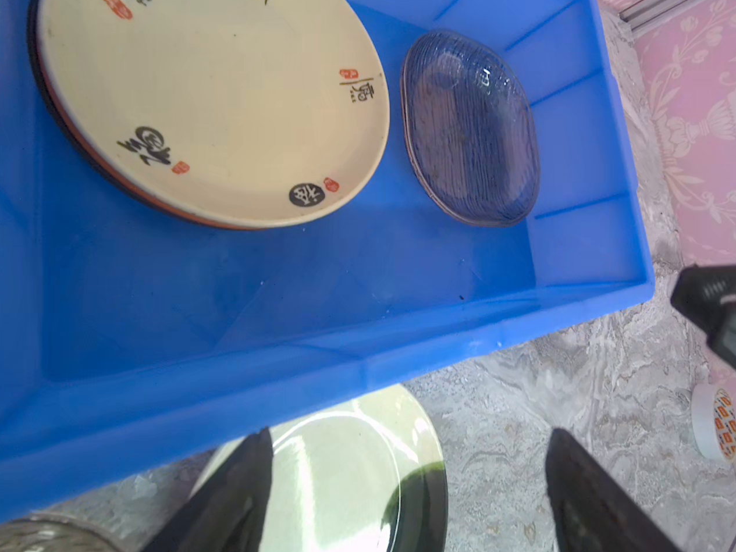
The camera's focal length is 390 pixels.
To find the cream plate at (210, 57) in a copy of this photo flipped top-to-bottom, should you look on the right or left?
left
Which side of the image centre has room free of the cream plate at (210, 57), right or left?
right
